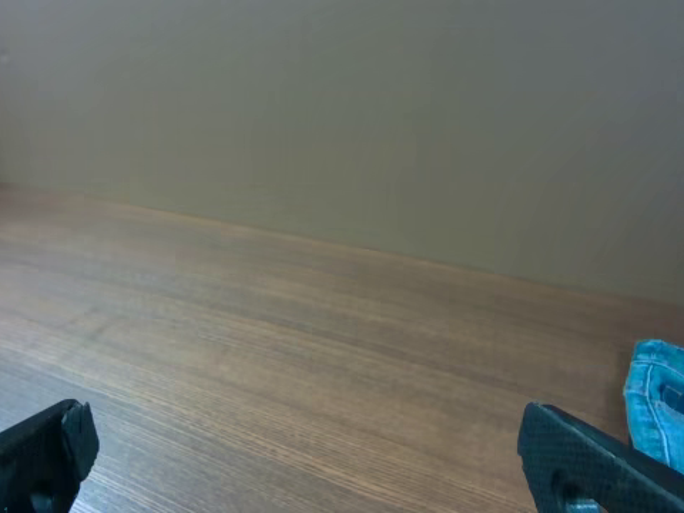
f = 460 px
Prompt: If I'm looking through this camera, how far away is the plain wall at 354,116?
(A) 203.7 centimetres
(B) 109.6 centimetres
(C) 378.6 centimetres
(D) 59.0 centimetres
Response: (D)

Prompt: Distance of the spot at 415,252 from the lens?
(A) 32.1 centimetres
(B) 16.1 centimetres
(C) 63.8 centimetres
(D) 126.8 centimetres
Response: (C)

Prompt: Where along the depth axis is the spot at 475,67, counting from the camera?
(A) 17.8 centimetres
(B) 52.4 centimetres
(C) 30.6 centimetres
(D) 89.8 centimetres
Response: (B)

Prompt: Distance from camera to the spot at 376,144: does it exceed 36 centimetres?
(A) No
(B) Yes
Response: (B)

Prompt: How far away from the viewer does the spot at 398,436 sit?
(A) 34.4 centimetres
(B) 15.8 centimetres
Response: (A)

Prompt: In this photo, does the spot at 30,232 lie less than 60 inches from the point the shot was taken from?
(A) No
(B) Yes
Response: (B)

